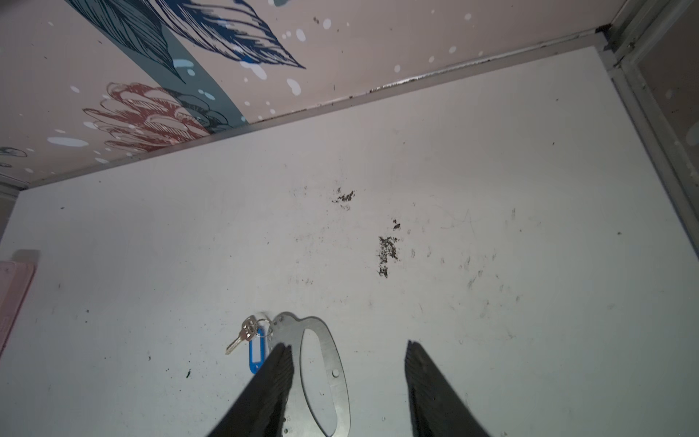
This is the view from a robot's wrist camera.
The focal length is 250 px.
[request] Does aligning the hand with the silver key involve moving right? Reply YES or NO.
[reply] NO
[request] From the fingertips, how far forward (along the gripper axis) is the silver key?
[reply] In the pointing direction, the distance still to close between the jaws and the silver key is 6.3 in.
